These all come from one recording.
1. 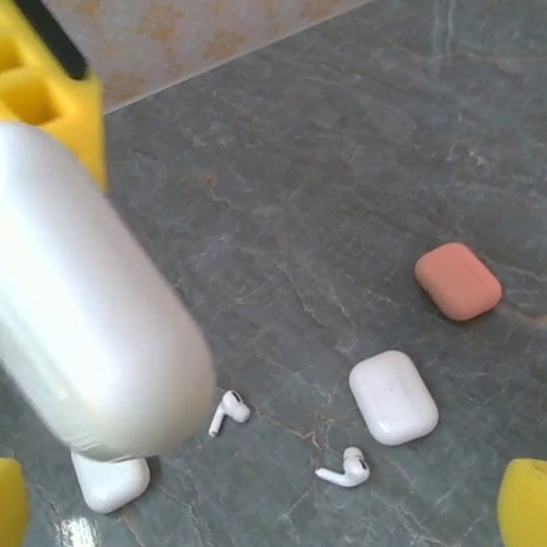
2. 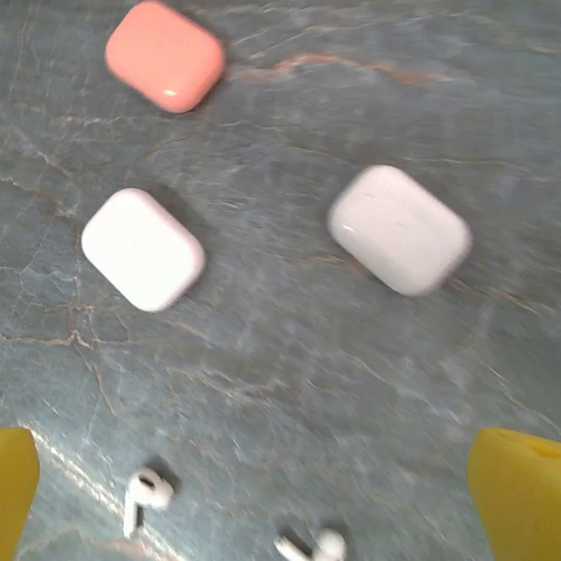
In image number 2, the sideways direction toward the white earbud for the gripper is left.
